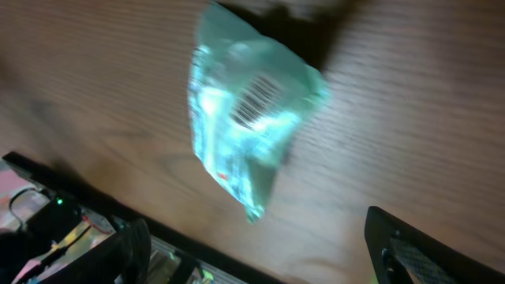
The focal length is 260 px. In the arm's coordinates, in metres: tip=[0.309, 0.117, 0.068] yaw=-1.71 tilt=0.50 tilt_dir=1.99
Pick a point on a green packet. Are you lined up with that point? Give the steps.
Green packet: pixel (256, 91)
Going straight down, the gripper lands at: (309, 120)
Gap right in the image ≈ -0.017 m
Gap up in the image ≈ 0.035 m
Image right, in the arm's axes = (cos(yaw), sin(yaw)) = (cos(-1.71), sin(-1.71)) = (-0.139, -0.990)
Image up, in the arm's axes = (-sin(yaw), cos(yaw)) = (0.990, -0.139)
Move = gap right * image right + gap up * image up = -0.017 * (-0.139, -0.990) + 0.035 * (0.990, -0.139) = (0.037, 0.012) m
Goal = tip + move = (0.309, 0.117) + (0.037, 0.012) = (0.346, 0.129) m
Length of the move = sqrt(0.037^2 + 0.012^2) = 0.039 m
Lined up (within 0.02 m)? 0.039 >= 0.02, so no
